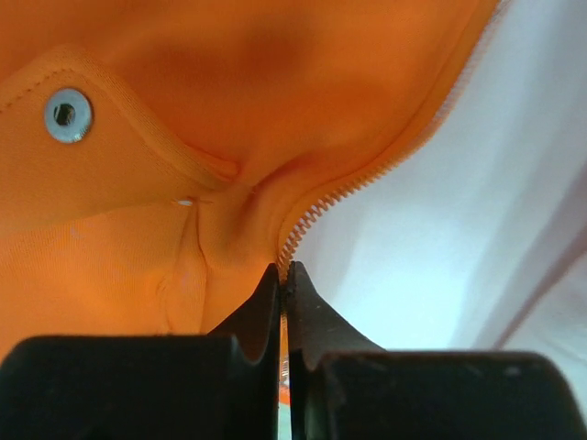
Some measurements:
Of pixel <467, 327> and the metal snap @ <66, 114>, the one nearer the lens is the metal snap @ <66, 114>.
